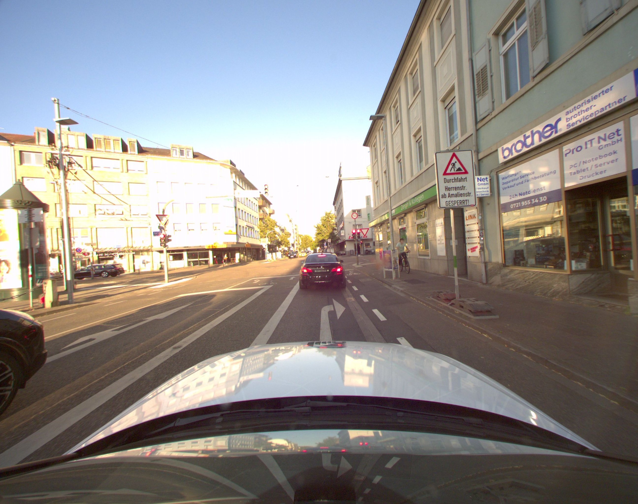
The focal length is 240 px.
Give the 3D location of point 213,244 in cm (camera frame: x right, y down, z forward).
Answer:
(-1738, -102, 3776)

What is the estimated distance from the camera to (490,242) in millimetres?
7271

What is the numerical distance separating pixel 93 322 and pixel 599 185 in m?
12.0

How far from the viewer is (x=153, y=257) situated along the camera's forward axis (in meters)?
34.5

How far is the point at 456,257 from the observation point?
9776mm

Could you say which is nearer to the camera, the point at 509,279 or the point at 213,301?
the point at 509,279

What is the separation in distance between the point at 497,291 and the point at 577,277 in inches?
61.0

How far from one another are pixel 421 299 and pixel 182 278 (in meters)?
17.7

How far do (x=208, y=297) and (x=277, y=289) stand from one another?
2625mm

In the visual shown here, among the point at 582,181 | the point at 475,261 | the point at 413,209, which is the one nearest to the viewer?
the point at 582,181

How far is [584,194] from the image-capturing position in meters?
5.03

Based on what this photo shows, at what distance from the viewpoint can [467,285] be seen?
24.8 ft

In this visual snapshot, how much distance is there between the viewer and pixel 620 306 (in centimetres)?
411

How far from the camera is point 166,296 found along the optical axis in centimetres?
963

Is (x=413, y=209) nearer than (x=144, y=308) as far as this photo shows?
No

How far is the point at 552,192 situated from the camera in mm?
5235

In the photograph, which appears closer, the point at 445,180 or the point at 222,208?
the point at 445,180

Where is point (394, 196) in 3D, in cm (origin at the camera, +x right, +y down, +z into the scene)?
(479, -361, 1600)

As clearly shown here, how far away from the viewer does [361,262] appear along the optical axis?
23.0 m

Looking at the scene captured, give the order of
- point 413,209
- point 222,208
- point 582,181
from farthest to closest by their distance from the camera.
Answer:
1. point 222,208
2. point 413,209
3. point 582,181

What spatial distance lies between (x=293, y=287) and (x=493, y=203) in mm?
7707

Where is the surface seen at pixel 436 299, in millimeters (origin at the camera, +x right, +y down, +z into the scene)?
(2708, 1165, 5711)

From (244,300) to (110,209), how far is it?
37300 mm
